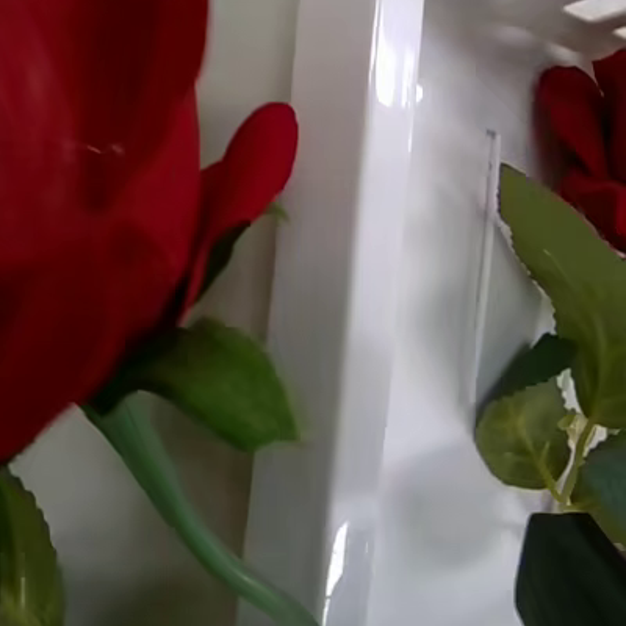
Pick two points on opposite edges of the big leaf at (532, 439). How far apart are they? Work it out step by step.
Actual span ≈ 2.2 cm
Edge pixels: (482, 456), (561, 430)
Span in the image = sqrt((561 - 482)^2 + (456 - 430)^2) = 83 px
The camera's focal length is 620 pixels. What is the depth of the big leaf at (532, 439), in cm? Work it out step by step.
Distance = focal length * actual span / span in the image = 620 * 2.2 / 83 = 16.4 cm
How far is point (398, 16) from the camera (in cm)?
10.6
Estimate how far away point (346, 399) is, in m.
0.105
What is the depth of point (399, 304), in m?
0.154
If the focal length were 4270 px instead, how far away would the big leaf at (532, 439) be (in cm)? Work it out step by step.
Distance = focal length * actual span / span in the image = 4270 * 2.2 / 83 = 113.2 cm
